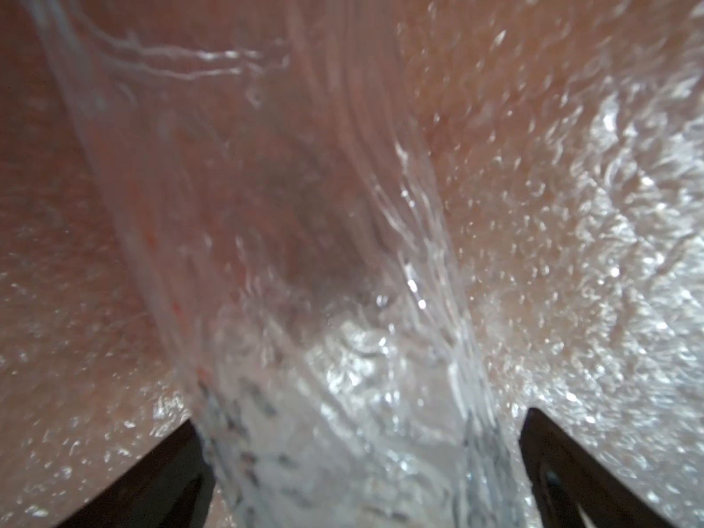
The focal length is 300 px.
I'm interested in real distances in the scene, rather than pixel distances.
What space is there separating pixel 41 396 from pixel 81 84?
11.1cm

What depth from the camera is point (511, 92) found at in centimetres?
10.5

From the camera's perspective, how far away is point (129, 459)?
137mm

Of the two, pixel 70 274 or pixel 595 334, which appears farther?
pixel 595 334

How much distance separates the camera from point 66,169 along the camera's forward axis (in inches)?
4.11

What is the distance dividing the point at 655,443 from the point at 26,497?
1.032ft

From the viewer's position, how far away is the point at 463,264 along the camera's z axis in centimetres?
12.3

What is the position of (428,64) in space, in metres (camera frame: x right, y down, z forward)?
(0.028, -0.066, 0.101)

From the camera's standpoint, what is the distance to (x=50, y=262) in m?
0.11

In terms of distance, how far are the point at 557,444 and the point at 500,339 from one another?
0.208ft

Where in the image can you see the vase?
(312, 274)

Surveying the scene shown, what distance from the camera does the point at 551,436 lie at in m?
0.08

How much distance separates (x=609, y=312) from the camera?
5.32 inches

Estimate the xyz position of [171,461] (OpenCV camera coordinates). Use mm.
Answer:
(-44, 46, 78)

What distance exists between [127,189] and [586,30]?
17.4 centimetres

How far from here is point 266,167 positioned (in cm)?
11.0

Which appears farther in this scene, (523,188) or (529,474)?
(523,188)

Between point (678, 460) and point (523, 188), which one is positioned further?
point (678, 460)
